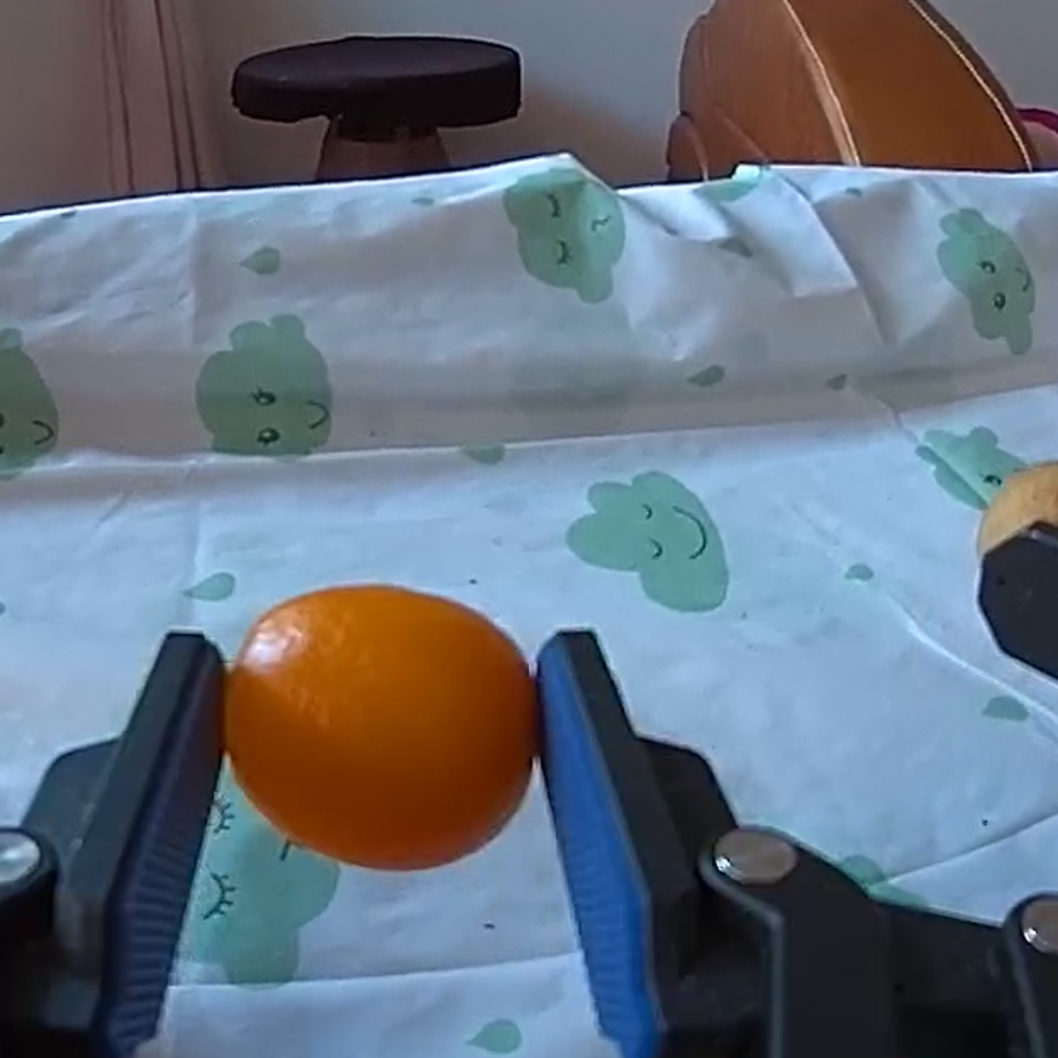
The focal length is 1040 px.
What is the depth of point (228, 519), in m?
0.298
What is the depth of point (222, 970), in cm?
16.7
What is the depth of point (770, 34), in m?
1.361
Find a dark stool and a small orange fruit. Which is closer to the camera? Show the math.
Dark stool: pixel (392, 92), depth ≈ 192.3 cm
Small orange fruit: pixel (384, 711), depth ≈ 11.1 cm
Comparison: 11.1 < 192.3
Closer to the camera: small orange fruit
